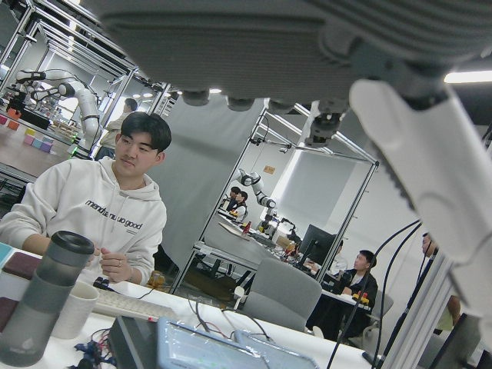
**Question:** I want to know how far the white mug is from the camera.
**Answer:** 731mm, roughly.

